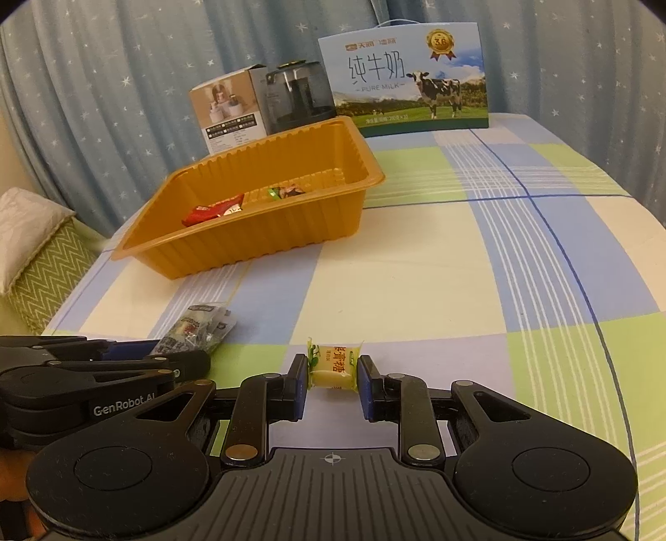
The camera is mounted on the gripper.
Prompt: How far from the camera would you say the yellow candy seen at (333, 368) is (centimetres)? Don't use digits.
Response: Fourteen centimetres

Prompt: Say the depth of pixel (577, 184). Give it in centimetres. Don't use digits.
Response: Twenty-eight centimetres

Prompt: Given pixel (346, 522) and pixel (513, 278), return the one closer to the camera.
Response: Pixel (346, 522)

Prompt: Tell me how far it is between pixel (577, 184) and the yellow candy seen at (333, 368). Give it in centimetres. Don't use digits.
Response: Thirty-seven centimetres

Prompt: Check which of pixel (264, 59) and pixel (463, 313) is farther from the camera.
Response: Pixel (264, 59)

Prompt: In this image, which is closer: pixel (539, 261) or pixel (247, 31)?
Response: Pixel (539, 261)

